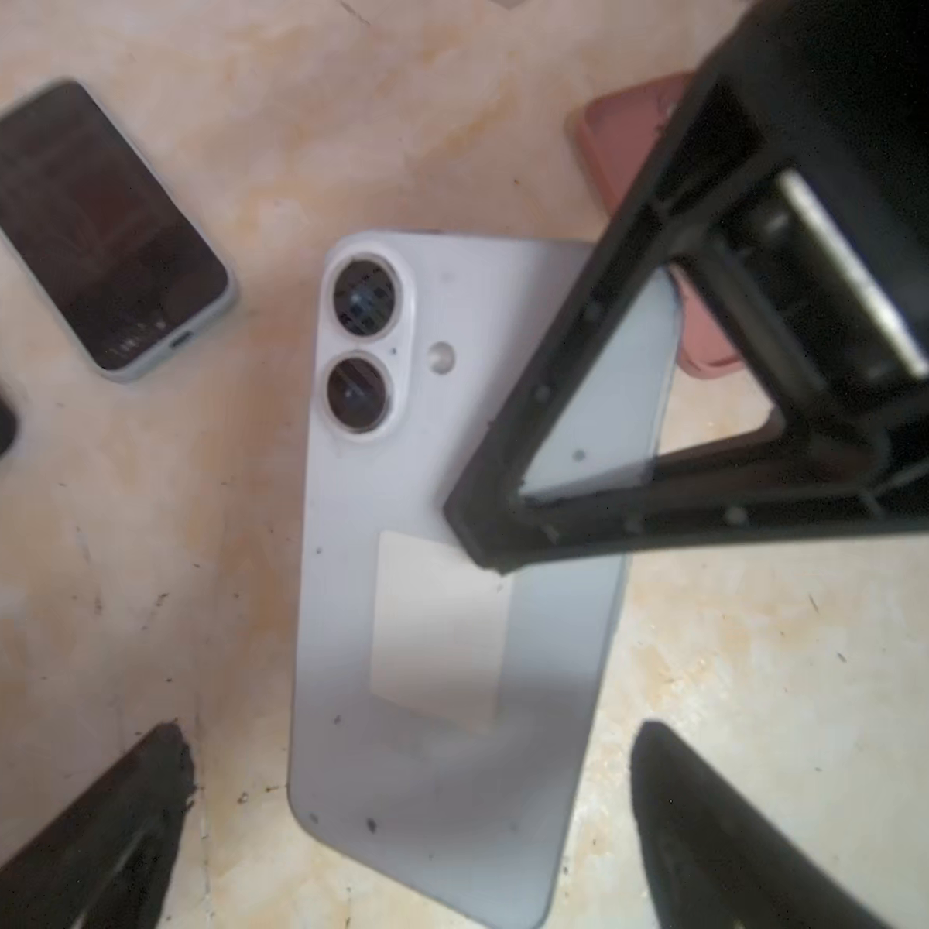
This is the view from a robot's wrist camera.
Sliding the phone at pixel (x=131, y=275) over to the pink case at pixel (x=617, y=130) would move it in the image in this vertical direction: up.
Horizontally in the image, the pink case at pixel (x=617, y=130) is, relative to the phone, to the right.
